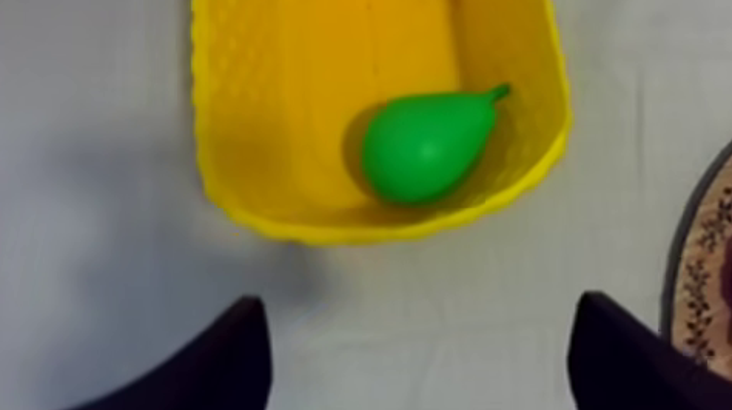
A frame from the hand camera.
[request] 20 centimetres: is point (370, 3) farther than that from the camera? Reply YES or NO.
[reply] YES
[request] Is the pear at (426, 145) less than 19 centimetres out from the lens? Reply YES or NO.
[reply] NO
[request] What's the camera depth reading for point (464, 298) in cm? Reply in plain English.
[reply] I'd estimate 39.2 centimetres.
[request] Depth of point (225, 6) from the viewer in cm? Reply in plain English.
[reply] The camera is 33.2 centimetres from point (225, 6).
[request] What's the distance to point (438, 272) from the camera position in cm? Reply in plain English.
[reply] That's 39.5 centimetres.
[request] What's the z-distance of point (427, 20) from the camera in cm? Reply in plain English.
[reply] Depth: 40.2 centimetres.
